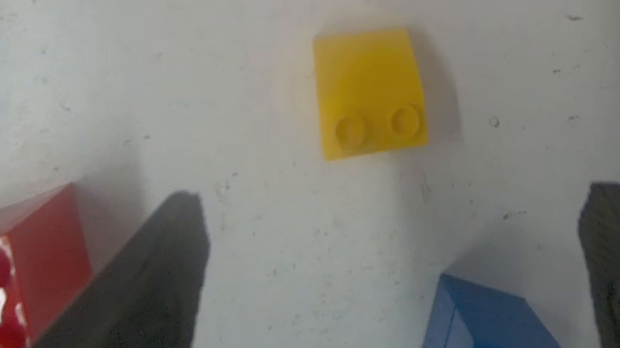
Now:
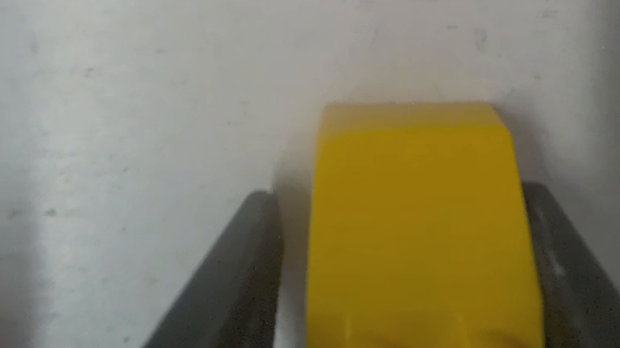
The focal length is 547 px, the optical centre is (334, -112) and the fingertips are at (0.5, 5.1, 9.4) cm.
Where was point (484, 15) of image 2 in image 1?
out of view
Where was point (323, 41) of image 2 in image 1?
[284, 16]
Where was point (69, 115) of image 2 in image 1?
[150, 81]
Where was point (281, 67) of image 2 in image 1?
[263, 34]
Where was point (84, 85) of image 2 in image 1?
[157, 63]
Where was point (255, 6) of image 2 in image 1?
[245, 4]
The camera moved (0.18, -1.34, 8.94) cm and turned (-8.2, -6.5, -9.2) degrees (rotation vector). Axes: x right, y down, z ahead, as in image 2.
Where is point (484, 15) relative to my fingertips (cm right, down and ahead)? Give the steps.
Same point in image 1: out of view, so can't triangulate
Depth ≈ 9.9 cm
Right of the camera ≈ 2.7 cm
Down from the camera ≈ 2.1 cm
Offset = (right, down, depth) − fingertips = (2.7, 2.1, 9.9) − (0.5, 5.1, 9.4) = (2.2, -3.0, 0.5) cm
Between the fingers? no
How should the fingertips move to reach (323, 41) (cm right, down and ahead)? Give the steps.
Same point in image 1: (284, 16)
Lens distortion: small
With the camera's turn undone = (284, 16) rotated by (8.2, 6.5, 9.2) degrees = (333, -69)
Shift in y = -69 − 41 = -110 px
Pixels from centre = -69 − (-112) = 43 px
Depth = (focal length × move down − pixels from centre × move ahead) / shift = (547 × (-1.34) − 43 × 8.94) / (-110) = (-732.98 − 384.42) / (-110) = -1117.4 / (-110) = 10.2 cm
Right of the camera ≈ -0.2 cm
Down from the camera ≈ 2.7 cm
Offset = (right, down, depth) − fingertips = (-0.2, 2.7, 10.2) − (0.5, 5.1, 9.4) = (-0.7, -2.4, 0.8) cm
Between the fingers? no
